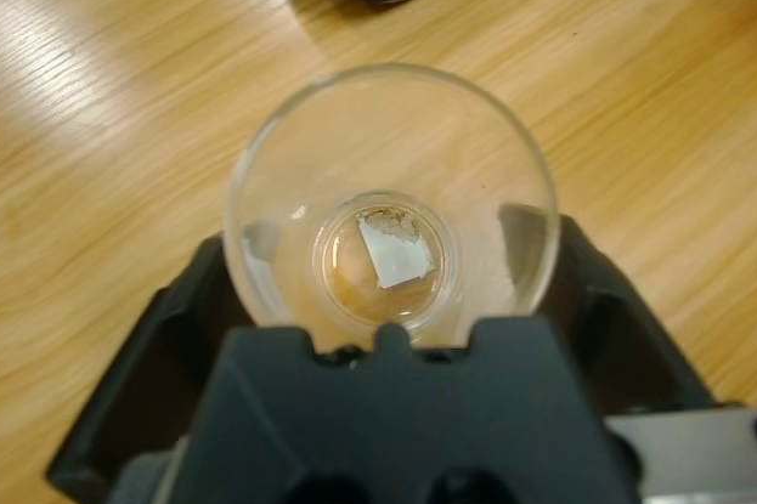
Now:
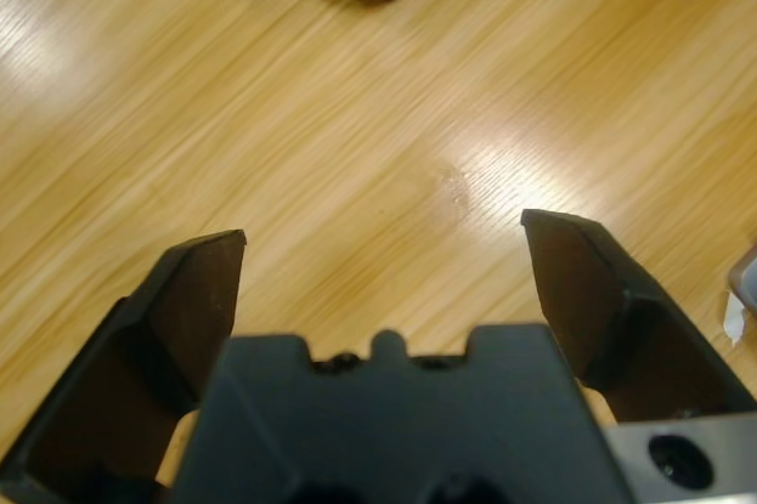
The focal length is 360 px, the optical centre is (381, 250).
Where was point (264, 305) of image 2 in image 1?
hidden
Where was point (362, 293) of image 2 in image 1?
hidden
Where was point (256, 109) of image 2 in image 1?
[180, 119]
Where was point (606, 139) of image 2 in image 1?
[656, 211]
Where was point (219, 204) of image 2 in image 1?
[97, 235]
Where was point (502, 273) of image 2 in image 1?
hidden
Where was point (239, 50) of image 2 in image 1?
[176, 47]
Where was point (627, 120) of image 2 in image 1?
[684, 190]
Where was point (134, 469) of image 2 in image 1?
on the gripper
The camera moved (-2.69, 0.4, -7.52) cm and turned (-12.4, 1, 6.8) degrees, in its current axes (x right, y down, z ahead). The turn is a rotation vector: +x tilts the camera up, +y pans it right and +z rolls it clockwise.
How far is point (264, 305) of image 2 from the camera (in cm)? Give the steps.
In image 1: hidden, so can't triangulate
Depth ≈ 23.1 cm
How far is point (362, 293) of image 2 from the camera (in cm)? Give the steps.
In image 1: hidden, so can't triangulate
Depth ≈ 23.4 cm
